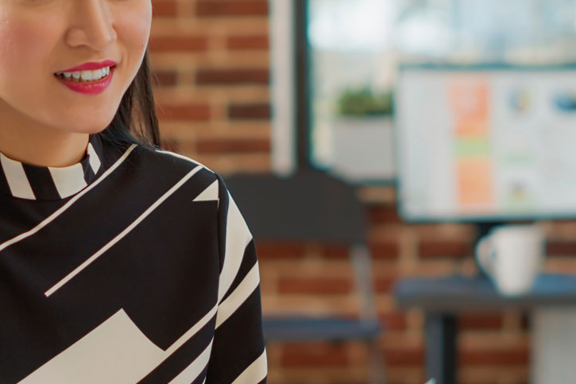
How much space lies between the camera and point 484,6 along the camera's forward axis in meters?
3.15

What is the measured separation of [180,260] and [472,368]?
2.03 meters

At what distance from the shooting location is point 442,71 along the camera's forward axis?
2777mm

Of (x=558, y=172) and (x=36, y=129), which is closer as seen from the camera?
(x=36, y=129)

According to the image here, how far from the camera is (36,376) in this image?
42.4 inches

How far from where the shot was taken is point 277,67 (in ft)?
10.4

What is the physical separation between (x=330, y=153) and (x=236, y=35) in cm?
44

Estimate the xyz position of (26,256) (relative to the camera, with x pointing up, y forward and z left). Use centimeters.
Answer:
(-7, 112, 26)

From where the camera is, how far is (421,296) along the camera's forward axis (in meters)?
2.43

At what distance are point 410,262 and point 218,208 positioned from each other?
1916 millimetres

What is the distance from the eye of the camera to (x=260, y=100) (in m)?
3.17

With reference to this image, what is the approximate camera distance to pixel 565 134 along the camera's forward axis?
9.01ft

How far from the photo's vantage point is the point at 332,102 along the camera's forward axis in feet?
10.5

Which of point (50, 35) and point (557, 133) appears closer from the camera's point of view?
point (50, 35)

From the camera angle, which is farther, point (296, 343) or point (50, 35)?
point (296, 343)

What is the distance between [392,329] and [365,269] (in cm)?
24

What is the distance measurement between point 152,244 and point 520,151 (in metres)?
1.72

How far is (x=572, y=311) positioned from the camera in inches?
116

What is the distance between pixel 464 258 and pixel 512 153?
456 millimetres

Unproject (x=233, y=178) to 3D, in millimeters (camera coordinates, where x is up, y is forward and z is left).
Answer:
(36, 2973, 146)

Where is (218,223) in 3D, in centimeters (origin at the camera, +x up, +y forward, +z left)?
(-4, 125, 8)
